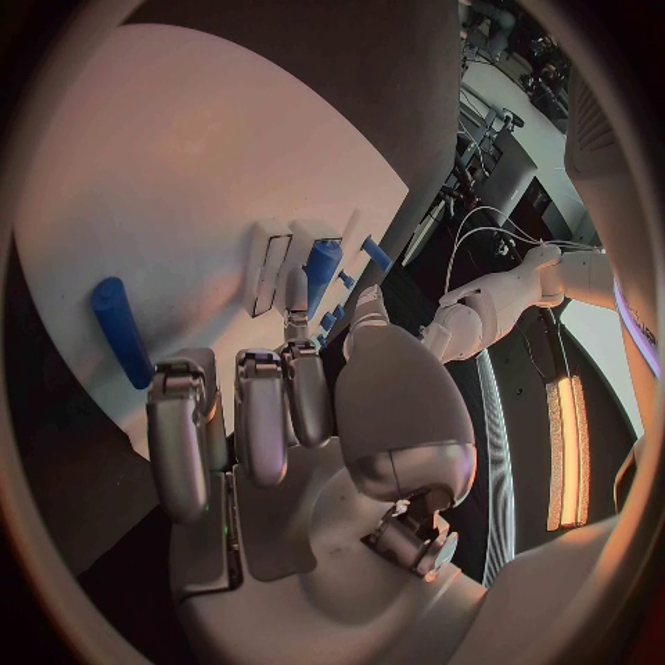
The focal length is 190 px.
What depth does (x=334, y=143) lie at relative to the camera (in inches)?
3.82

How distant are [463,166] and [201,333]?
869 mm

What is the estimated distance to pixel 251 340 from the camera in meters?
0.171

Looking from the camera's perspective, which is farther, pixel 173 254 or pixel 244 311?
pixel 244 311

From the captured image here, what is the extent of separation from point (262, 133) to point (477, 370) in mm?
3354

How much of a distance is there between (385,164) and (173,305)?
0.207 m

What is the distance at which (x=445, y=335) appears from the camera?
0.277m

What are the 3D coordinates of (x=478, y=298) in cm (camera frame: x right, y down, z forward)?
(29.5, -5.2, 29.2)

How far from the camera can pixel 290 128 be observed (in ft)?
0.231

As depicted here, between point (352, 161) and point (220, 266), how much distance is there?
0.372ft

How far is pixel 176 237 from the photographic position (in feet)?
0.202

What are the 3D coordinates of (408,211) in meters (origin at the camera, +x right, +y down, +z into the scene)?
(0.172, -0.206, 0.345)

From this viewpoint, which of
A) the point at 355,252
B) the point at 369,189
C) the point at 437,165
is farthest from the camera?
the point at 437,165

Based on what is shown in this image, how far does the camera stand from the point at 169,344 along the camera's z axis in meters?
0.089

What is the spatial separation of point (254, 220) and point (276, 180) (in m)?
0.022

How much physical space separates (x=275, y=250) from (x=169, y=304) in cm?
6.4

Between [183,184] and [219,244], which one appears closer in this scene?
[183,184]

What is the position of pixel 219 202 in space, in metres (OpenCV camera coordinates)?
(-0.049, -0.047, 0.070)

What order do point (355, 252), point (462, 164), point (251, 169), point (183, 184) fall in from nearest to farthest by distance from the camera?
1. point (183, 184)
2. point (251, 169)
3. point (355, 252)
4. point (462, 164)

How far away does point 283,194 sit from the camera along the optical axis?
0.097 meters

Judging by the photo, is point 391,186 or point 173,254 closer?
point 173,254

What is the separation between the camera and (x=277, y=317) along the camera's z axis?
190 millimetres

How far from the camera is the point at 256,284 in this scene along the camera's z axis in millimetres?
112
